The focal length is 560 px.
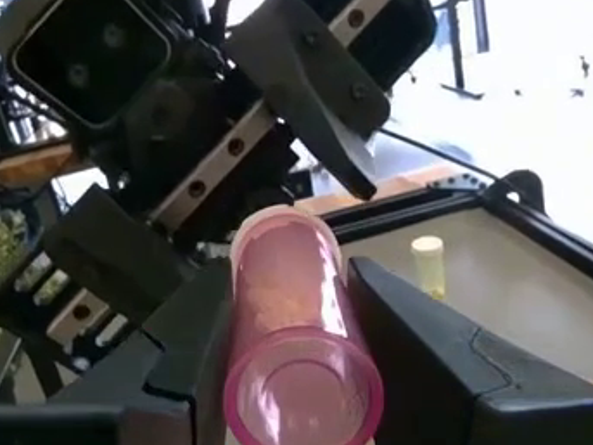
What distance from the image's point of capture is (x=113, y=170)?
0.199m

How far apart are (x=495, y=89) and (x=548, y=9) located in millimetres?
673

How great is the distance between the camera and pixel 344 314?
8.9 centimetres

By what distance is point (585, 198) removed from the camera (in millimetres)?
2685

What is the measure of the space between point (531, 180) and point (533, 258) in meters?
0.141

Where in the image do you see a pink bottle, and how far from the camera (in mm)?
(287, 338), 78 mm

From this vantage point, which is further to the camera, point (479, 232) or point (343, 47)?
point (479, 232)

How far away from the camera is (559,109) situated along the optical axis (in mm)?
3965

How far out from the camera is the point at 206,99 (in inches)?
7.61

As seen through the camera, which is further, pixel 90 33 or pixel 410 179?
pixel 410 179

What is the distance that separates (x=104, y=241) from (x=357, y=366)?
0.116m

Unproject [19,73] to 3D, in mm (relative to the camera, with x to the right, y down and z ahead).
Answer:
(-90, -48, 174)

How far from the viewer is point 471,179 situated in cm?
74.4

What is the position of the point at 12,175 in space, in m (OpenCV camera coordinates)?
(-0.885, -0.145, 1.687)

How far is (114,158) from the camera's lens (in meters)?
0.199

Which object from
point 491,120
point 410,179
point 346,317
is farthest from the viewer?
point 491,120

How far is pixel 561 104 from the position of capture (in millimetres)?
4086

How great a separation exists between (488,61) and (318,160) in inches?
190.66
